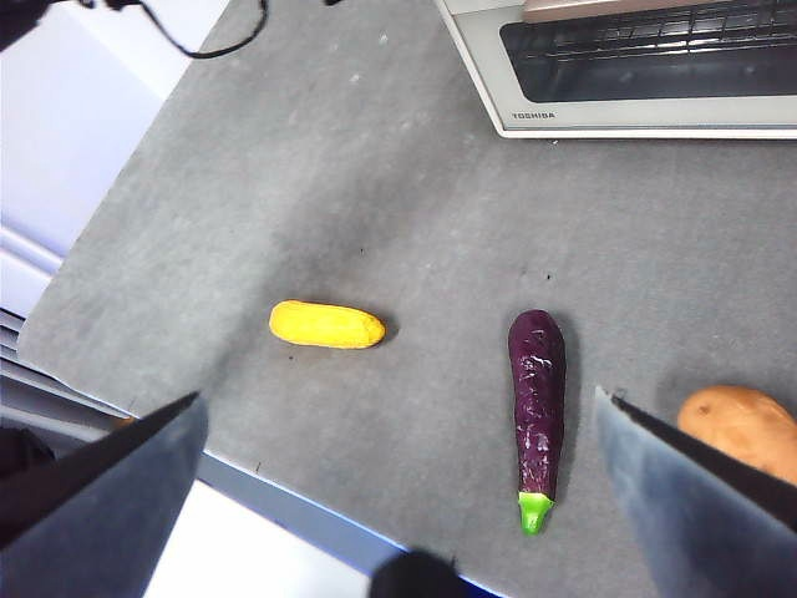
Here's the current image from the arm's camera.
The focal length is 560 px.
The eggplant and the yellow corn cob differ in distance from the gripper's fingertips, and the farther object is the yellow corn cob.
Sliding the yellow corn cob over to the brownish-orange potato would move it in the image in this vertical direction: down.
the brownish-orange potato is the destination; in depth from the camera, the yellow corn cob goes closer
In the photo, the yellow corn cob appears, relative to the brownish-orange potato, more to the left.
